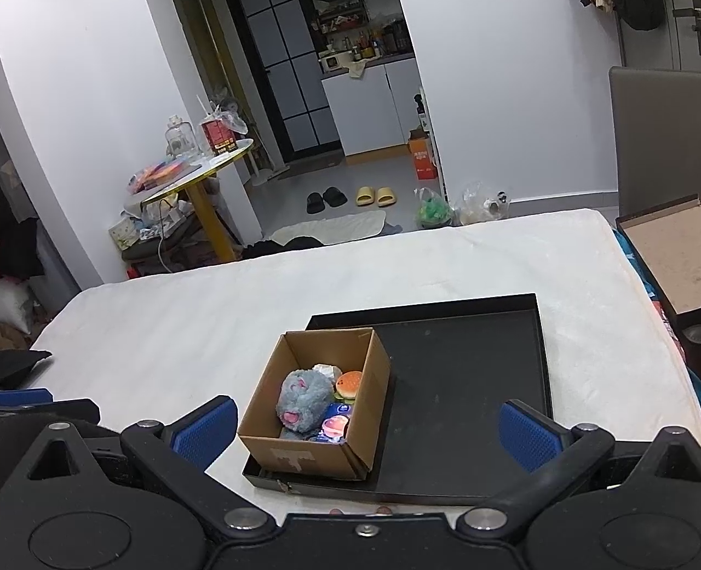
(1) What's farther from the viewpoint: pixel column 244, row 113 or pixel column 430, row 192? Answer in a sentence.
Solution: Pixel column 244, row 113 is further.
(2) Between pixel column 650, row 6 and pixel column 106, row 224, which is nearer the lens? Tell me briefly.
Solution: Going with pixel column 650, row 6.
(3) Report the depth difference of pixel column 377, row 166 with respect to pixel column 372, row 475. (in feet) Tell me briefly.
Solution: 7.8 ft, approximately.
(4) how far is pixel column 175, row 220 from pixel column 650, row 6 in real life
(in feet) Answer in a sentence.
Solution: I'd say 7.0 ft.
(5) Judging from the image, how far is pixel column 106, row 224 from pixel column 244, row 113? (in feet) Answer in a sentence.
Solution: My estimate is 6.5 ft.
